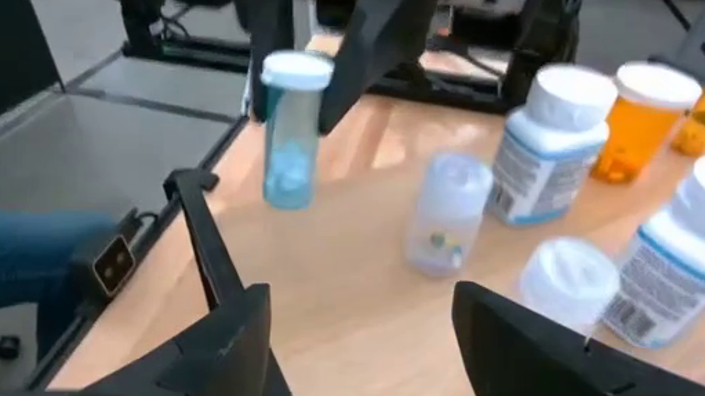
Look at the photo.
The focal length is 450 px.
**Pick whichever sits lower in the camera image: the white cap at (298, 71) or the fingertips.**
The fingertips

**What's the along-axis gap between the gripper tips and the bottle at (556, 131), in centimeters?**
13.0 centimeters

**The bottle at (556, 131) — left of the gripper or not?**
No

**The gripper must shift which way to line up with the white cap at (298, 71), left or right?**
Left

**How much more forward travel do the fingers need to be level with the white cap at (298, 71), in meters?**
0.075 meters

